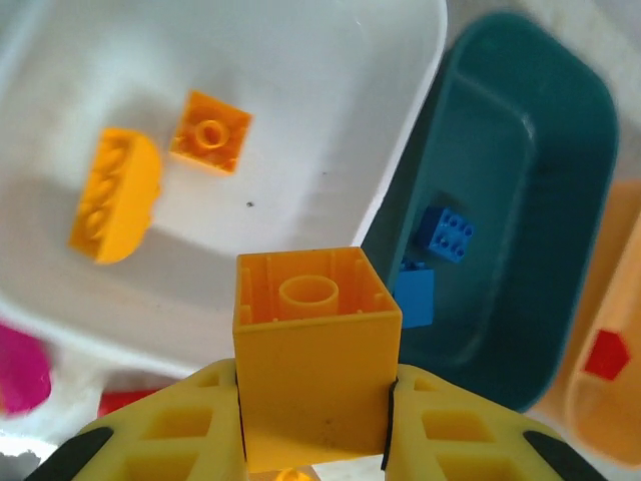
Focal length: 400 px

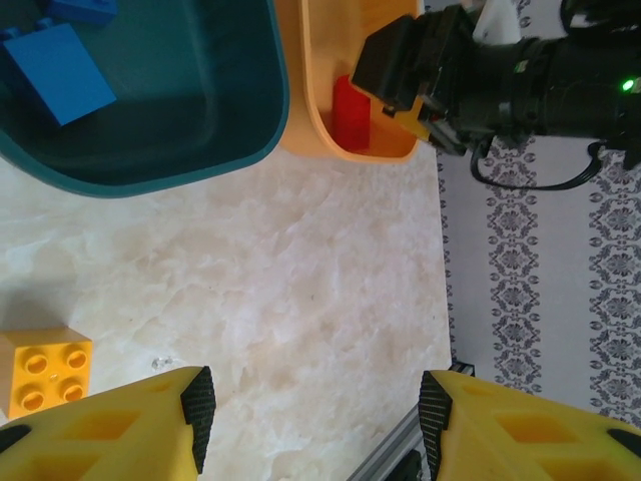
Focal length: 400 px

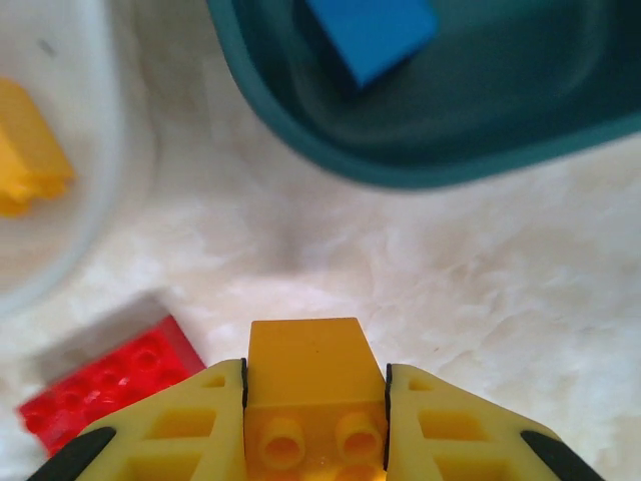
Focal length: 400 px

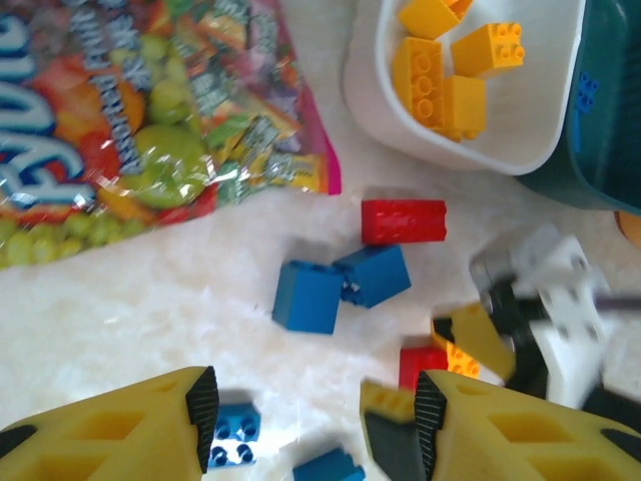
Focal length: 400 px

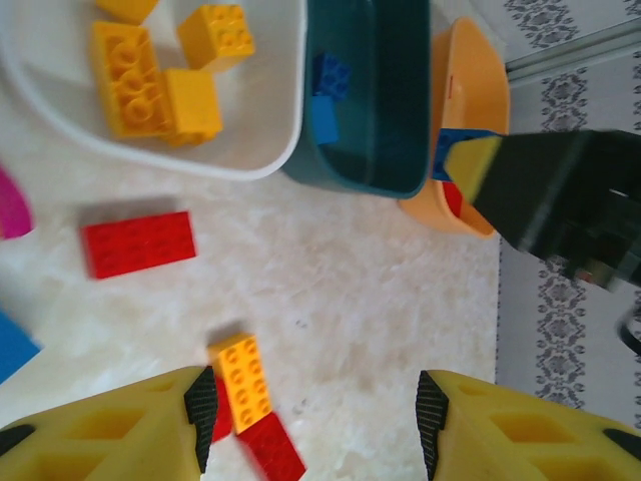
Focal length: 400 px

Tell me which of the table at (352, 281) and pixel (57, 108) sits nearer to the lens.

pixel (57, 108)

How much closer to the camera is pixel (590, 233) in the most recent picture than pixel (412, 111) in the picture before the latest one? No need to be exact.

12 centimeters

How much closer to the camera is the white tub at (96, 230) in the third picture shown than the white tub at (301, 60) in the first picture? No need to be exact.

8 centimeters

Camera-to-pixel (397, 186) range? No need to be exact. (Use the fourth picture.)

30 centimeters

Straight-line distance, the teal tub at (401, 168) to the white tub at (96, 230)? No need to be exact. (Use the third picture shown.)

13 centimeters

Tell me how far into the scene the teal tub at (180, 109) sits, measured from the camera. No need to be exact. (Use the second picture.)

26 centimeters

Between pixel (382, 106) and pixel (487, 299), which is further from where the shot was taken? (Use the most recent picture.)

pixel (487, 299)

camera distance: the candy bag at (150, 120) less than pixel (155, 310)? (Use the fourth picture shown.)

yes

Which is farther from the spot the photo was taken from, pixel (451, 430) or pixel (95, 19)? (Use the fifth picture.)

pixel (95, 19)

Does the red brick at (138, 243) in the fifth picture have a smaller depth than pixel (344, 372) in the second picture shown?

yes

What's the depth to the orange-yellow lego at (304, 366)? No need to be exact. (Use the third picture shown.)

8 centimeters

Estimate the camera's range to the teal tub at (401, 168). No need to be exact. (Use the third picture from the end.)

10 centimeters

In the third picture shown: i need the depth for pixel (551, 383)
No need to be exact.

18 centimeters

